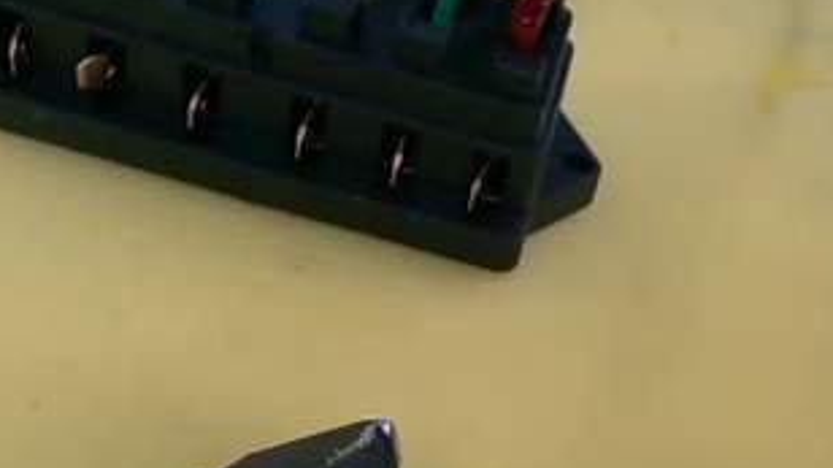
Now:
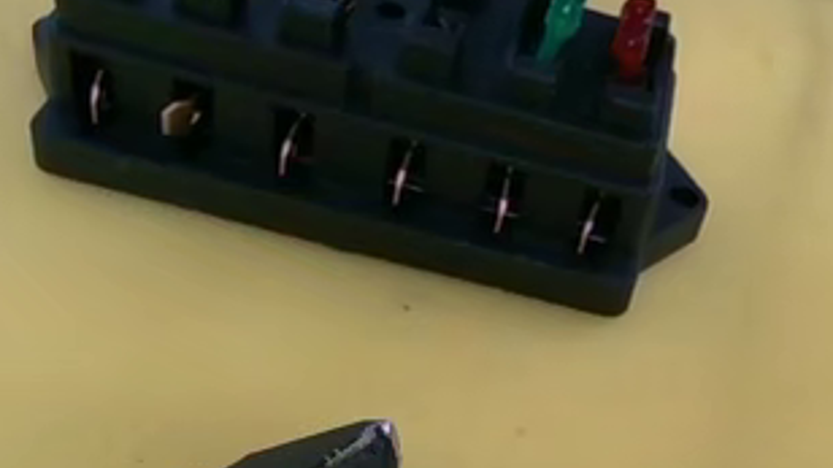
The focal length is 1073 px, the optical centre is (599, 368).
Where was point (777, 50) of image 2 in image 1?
[691, 25]
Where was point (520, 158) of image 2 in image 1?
[414, 119]
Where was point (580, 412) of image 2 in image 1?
[465, 360]
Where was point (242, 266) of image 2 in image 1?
[152, 219]
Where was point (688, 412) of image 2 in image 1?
[568, 362]
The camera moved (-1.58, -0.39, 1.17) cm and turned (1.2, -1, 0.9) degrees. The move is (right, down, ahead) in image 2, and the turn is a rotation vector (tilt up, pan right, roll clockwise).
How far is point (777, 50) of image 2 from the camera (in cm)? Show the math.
Match in image 1: (691, 25)
Lens distortion: small
Without the rotation = (691, 25) rotated by (-1.2, 1, -0.9) degrees = (704, 48)
Parallax in x = 704 - 777 = -73 px
Pixels from centre = 704 - 599 = 105 px
Depth = (focal length · move right - pixels from centre · move ahead) / parallax = (1073 · (-1.58) - 105 · 1.17) / (-73) = (-1695.34 - 122.85) / (-73) = -1818.19 / (-73) = 24.9 cm
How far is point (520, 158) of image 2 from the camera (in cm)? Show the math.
Match in image 1: (414, 119)
Lens distortion: small
Without the rotation = (414, 119) rotated by (-1.2, 1, -0.9) degrees = (430, 146)
Parallax in x = 430 - 520 = -90 px
Pixels from centre = 430 - 599 = -169 px
Depth = (focal length · move right - pixels from centre · move ahead) / parallax = (1073 · (-1.58) - (-169) · 1.17) / (-90) = (-1695.34 - (-197.73)) / (-90) = -1497.61 / (-90) = 16.6 cm
